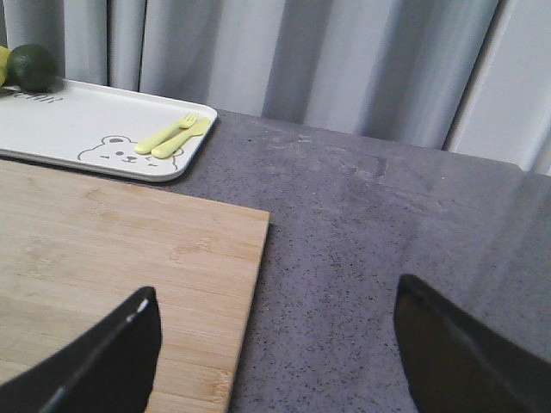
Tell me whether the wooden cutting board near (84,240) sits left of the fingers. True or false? True
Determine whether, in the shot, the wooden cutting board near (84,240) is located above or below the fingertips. Above
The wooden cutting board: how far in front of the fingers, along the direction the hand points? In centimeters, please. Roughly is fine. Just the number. 22
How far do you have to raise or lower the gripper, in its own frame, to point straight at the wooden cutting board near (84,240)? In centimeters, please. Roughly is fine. down: 9
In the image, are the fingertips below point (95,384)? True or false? False
